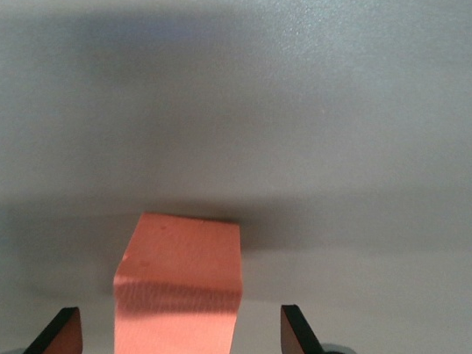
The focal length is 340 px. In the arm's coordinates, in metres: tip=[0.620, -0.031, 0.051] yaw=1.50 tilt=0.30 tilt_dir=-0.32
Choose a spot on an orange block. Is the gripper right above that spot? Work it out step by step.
Orange block: at (177, 279)
Spot straight below the gripper: (181, 312)
Gap right in the picture ≈ -0.001 m
Gap up in the picture ≈ 0.024 m
Picture right, in the arm's axes = (cos(yaw), sin(yaw)) = (cos(1.50), sin(1.50)) = (0.071, 0.997)
Picture up, in the arm's axes = (-sin(yaw), cos(yaw)) = (-0.997, 0.071)
Move = gap right × picture right + gap up × picture up = -0.001 × (0.071, 0.997) + 0.024 × (-0.997, 0.071) = (-0.024, 0.001) m
Target = tip + move = (0.620, -0.031) + (-0.024, 0.001) = (0.596, -0.030) m
Distance to move = √((-0.024)² + 0.001²) = 0.024 m
Lined up (within 0.02 m)? 0.024 ≥ 0.02, so no
